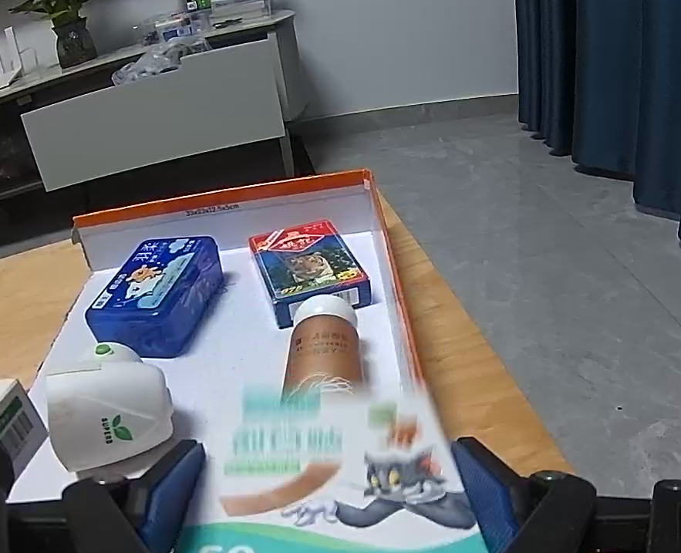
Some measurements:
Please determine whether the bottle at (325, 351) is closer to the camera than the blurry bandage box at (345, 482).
no
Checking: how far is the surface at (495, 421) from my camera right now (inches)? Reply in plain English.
Relative to the camera, the surface at (495, 421) sits at a depth of 9.9 inches.
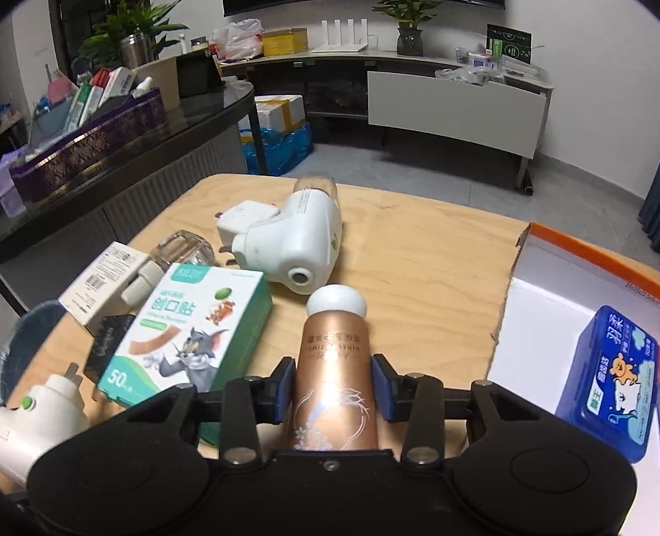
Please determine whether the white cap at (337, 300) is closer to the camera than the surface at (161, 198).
yes
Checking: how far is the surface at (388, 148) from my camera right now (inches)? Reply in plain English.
Relative to the camera, the surface at (388, 148) sits at a depth of 51.2 inches.
